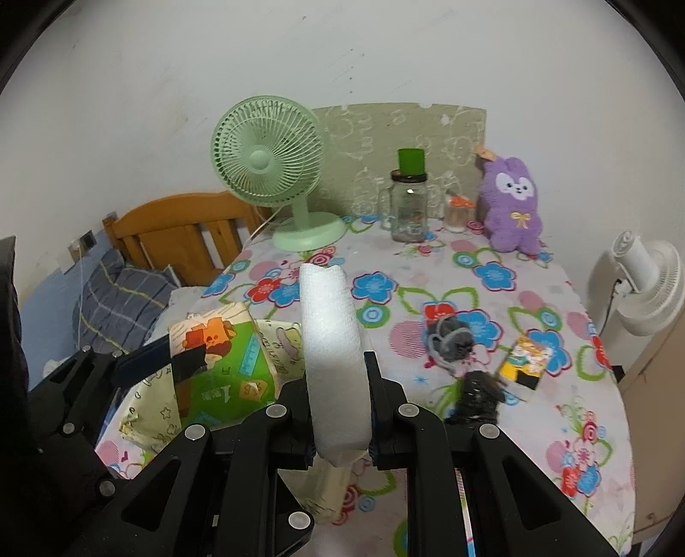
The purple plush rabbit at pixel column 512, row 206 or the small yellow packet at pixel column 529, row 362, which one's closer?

Looks like the small yellow packet.

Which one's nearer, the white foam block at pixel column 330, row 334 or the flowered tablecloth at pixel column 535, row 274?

Looks like the white foam block.

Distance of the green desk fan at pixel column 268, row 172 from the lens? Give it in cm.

Estimated at 40.1cm.

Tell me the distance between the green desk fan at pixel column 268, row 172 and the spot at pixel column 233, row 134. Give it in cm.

That's roughly 9.5cm.

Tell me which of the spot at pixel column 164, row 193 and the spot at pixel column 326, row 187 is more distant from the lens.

Looks like the spot at pixel column 164, row 193.

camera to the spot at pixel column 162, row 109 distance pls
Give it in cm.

53.0cm.

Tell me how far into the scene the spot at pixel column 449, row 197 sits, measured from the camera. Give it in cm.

Its depth is about 50.9cm.

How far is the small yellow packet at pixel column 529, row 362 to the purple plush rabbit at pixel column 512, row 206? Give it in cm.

Straight line: 33.9cm.

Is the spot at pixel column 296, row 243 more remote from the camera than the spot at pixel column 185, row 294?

no

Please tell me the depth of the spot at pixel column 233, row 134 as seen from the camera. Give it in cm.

Around 36.2cm.

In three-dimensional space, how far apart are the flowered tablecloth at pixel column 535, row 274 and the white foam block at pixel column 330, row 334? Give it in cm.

It's about 48.6cm.

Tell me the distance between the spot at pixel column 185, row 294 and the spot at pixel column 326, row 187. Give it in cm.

About 48.5cm.

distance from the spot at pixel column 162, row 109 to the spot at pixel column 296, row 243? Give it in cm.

roughly 66.5cm

